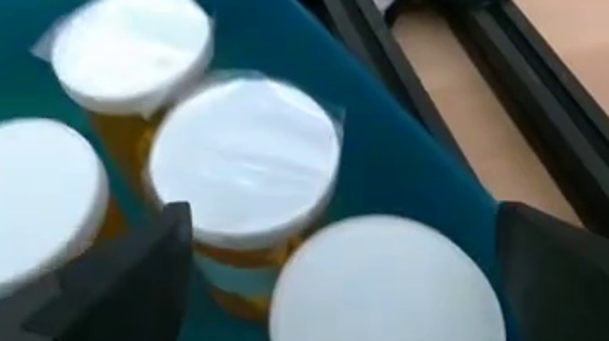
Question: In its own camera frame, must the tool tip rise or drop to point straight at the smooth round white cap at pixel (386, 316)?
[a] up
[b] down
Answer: b

